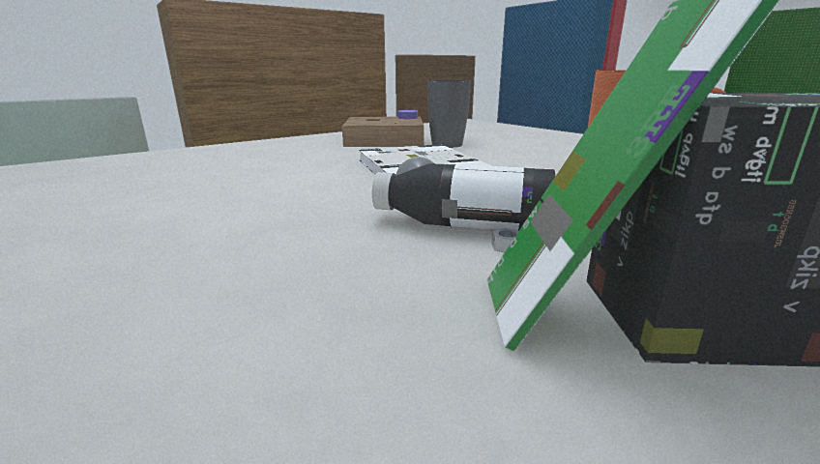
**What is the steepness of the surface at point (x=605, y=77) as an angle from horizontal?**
90 deg.

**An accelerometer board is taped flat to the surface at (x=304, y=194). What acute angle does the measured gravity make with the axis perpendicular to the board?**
0 deg.

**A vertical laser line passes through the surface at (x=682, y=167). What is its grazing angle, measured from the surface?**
0 deg.

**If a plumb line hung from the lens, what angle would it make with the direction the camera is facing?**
68 deg.

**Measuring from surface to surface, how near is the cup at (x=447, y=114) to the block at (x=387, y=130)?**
0.009 m.

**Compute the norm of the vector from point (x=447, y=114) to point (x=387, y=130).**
0.096 m.

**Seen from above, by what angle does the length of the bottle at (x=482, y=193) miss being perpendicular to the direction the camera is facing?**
14 deg.

